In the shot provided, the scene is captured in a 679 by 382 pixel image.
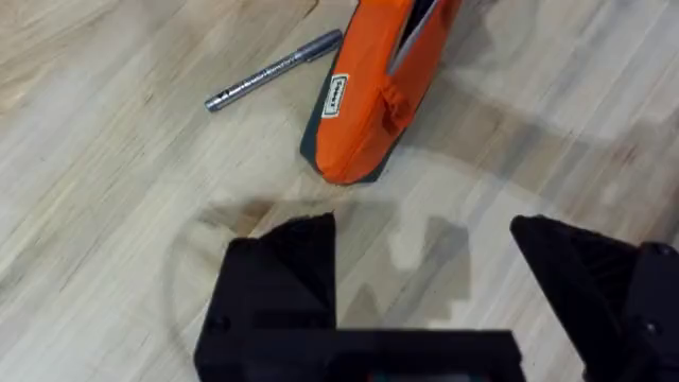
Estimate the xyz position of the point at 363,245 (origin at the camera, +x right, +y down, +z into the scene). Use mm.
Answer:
(24, 46, 349)

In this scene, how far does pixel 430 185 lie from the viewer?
1.189 feet

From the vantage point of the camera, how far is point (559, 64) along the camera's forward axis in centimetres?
39.1

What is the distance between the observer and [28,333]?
0.31 metres

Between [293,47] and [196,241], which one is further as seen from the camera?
[293,47]

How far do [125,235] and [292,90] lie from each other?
0.19m

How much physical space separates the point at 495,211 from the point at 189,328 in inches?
11.59

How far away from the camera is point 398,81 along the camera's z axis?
27.7cm

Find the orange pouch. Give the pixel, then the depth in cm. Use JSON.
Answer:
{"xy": [378, 96], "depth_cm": 27.0}

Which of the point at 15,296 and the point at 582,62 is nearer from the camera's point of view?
the point at 15,296

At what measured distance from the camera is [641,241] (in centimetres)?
37.8

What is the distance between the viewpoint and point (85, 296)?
0.32m

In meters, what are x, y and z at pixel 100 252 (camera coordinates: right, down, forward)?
(-0.200, 0.048, 0.326)

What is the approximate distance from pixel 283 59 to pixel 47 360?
321mm

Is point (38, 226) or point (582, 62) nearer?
point (38, 226)

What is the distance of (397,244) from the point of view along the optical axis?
1.156ft

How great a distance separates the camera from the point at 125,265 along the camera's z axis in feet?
1.07

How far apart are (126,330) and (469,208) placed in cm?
31.8
